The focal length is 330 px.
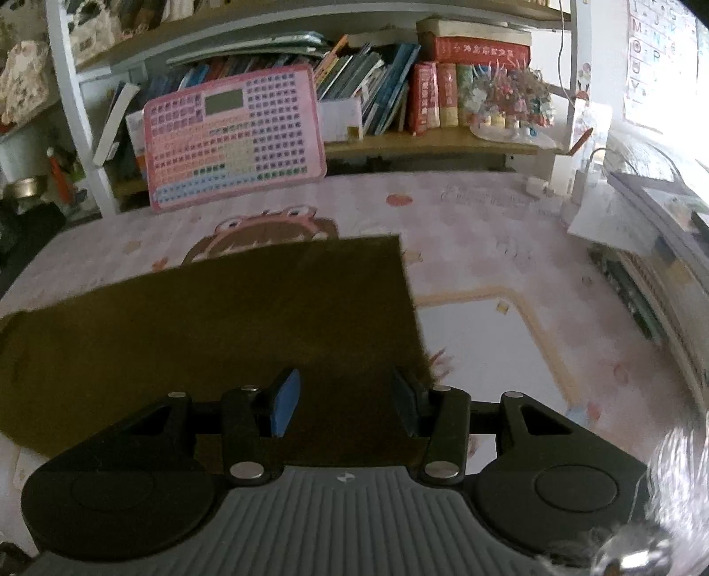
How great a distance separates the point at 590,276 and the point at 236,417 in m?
0.374

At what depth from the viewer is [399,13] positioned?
0.465m

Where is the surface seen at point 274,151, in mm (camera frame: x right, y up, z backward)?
(-111, 231, -492)

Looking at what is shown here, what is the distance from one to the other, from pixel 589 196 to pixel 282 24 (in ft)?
1.918

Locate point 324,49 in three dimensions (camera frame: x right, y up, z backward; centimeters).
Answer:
(-3.2, 42.1, -45.3)

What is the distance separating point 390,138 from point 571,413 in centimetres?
52.2

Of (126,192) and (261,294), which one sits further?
(126,192)

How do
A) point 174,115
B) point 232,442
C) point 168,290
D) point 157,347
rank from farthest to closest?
point 174,115
point 168,290
point 157,347
point 232,442

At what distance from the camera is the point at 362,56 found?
46.6cm

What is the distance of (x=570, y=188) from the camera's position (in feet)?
1.390

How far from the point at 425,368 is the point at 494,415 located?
129 mm

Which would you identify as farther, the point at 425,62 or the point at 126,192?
the point at 126,192

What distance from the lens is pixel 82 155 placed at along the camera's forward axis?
448 millimetres

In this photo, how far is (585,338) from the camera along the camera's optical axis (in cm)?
23.4

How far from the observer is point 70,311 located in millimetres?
257

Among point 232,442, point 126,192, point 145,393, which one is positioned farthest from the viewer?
point 126,192

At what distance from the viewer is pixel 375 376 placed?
210 mm

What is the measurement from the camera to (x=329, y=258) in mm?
277

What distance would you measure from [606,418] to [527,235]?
0.805 ft

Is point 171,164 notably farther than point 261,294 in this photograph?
Yes

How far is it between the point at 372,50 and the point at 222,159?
0.343 m

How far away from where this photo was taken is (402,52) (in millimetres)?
467

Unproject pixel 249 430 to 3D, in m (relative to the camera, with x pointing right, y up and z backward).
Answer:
(-0.022, -0.032, -0.071)
